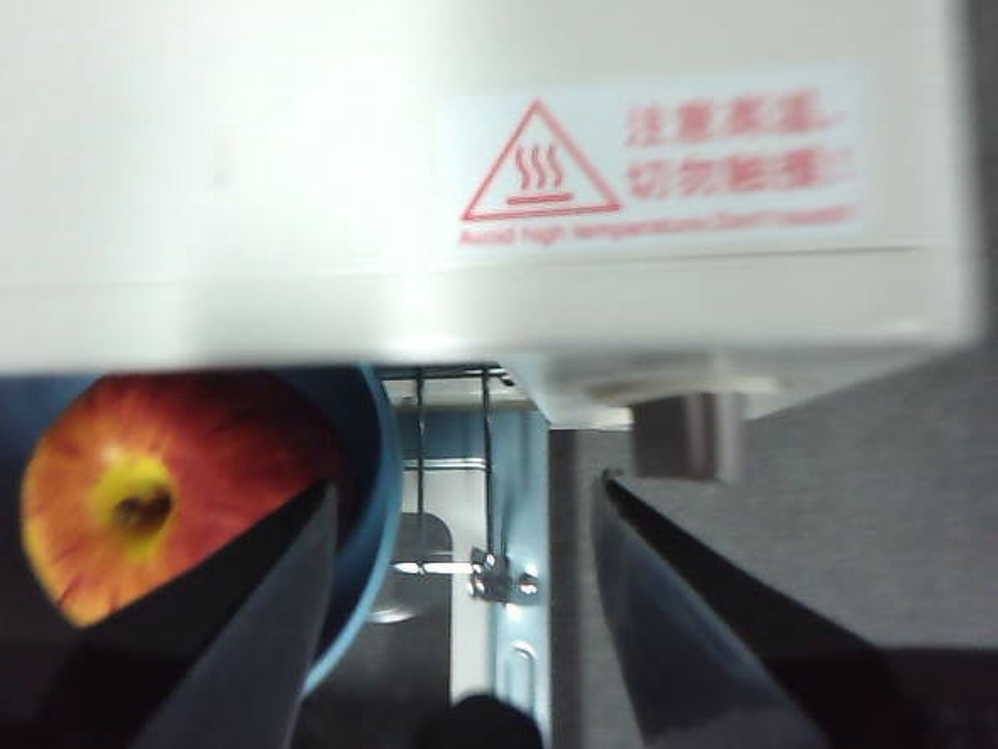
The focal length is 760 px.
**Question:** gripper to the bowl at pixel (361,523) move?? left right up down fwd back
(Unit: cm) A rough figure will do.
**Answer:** 3 to the left; 3 down; 4 forward

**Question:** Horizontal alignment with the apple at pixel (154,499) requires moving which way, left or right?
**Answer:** left

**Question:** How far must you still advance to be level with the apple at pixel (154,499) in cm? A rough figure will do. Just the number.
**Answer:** 3

